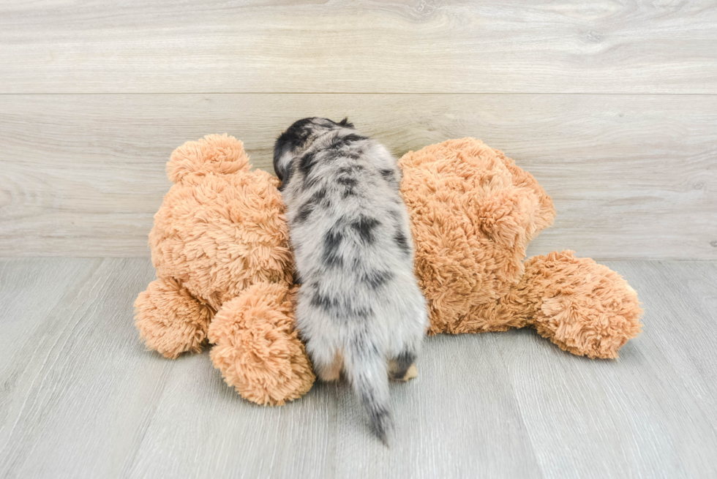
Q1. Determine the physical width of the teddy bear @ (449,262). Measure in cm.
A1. 22.8

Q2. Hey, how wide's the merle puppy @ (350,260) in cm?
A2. 9.6

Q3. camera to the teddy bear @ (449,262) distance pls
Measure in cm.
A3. 54.9

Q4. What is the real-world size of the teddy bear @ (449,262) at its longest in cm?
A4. 43.7

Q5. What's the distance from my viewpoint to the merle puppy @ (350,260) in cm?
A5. 48.1

